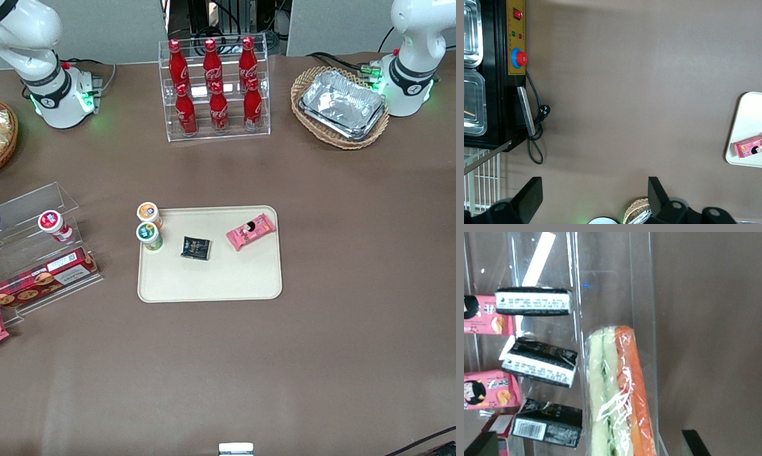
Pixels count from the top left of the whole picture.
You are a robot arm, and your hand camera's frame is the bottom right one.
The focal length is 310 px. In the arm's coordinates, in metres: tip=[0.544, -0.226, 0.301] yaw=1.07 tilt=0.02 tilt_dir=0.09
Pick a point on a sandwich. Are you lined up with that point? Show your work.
Sandwich: at (619, 416)
Where the gripper would land: (599, 366)
Error right in the image ≈ 0.016 m
Error up in the image ≈ -0.032 m
Image right, in the arm's axes = (cos(yaw), sin(yaw)) = (cos(1.07), sin(1.07)) = (0.480, 0.877)
Image up, in the arm's axes = (-sin(yaw), cos(yaw)) = (-0.877, 0.480)
Move = error right × image right + error up × image up = 0.016 × (0.480, 0.877) + (-0.032) × (-0.877, 0.480) = (0.036, -0.001) m
Target = tip + move = (0.544, -0.226) + (0.036, -0.001) = (0.580, -0.227) m
Length of the move = √(0.036² + (-0.001)²) = 0.036 m
Lined up (within 0.02 m)? 0.036 ≥ 0.02, so no
